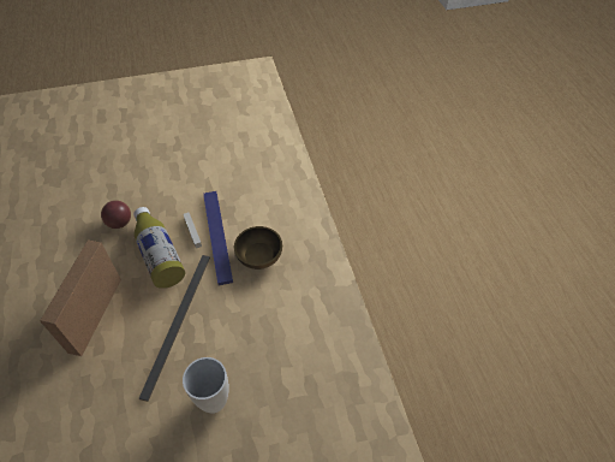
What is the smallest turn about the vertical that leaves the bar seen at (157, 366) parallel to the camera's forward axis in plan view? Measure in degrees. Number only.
13
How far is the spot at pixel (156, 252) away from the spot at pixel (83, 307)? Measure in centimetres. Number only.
15.4
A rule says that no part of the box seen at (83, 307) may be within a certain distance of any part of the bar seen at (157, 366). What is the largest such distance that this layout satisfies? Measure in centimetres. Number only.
12.6
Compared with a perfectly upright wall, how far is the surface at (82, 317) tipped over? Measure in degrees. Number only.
0
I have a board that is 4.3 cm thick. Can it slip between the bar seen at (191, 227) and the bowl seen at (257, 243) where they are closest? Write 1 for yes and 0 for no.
1
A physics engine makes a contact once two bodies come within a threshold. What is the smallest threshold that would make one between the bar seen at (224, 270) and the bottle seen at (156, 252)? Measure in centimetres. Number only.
5.6
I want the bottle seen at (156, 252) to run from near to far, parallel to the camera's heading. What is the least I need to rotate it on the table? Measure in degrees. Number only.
29
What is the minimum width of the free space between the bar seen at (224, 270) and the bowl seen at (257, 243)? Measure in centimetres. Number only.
2.0
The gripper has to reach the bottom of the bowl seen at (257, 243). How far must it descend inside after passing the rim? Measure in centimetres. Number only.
3.0
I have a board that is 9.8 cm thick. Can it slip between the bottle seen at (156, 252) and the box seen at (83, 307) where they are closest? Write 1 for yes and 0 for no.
0
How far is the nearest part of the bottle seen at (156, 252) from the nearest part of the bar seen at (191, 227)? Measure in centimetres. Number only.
4.0
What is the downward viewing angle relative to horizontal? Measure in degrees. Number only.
53
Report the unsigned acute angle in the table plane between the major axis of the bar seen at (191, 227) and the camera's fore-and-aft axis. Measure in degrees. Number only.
25
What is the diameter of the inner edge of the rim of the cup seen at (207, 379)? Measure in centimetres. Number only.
5.8
